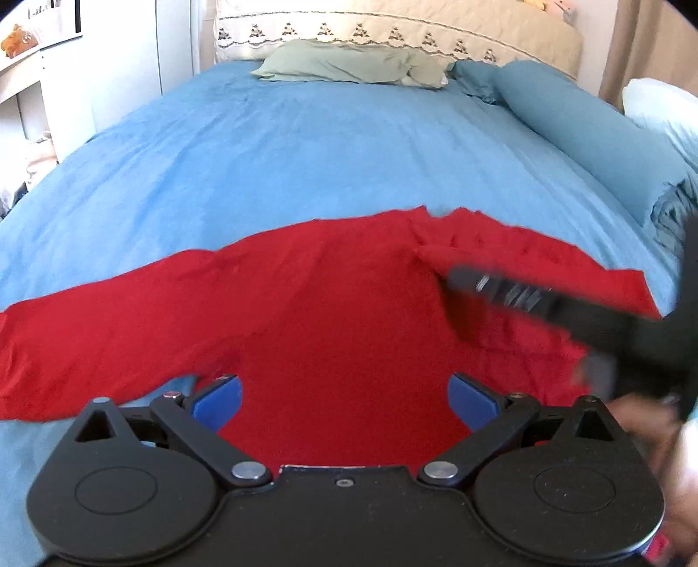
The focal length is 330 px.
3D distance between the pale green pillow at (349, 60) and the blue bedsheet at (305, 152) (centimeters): 78
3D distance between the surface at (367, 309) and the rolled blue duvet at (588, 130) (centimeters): 74
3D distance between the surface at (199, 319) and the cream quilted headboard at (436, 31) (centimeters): 161
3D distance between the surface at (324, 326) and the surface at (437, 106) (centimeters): 83
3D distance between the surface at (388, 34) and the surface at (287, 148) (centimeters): 120
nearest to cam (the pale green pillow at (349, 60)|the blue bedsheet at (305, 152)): blue bedsheet
